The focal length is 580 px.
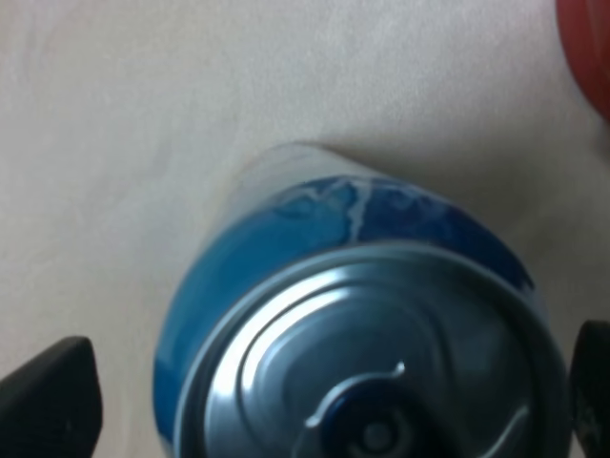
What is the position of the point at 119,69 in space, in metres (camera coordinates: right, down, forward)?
(-0.073, -0.062, 0.233)

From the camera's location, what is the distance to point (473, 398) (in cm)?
8.6

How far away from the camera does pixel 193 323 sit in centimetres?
8.5

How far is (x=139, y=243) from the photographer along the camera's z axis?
24.3cm

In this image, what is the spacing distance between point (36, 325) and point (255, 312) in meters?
0.198

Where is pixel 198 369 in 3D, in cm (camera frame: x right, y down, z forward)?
(-1.5, 2.0, 8.1)

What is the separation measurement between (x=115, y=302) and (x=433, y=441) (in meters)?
0.189

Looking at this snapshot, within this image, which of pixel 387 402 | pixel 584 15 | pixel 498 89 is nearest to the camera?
pixel 387 402

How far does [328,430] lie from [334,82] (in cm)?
18.0

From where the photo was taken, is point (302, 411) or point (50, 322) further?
point (50, 322)

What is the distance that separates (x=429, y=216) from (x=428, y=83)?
0.168 m

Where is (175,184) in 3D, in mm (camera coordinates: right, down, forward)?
(-53, -17, 241)

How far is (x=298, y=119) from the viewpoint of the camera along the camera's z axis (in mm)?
240

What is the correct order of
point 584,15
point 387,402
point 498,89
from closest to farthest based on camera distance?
point 387,402
point 584,15
point 498,89

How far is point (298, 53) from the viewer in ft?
0.777

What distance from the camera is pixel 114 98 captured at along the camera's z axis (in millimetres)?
234

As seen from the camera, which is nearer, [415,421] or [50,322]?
[415,421]

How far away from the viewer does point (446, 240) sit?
0.274 feet

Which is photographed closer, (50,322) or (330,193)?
(330,193)

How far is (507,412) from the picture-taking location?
8.7 centimetres

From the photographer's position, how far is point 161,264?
0.245 metres

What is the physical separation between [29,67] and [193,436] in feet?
0.645

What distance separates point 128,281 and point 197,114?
7.6 cm
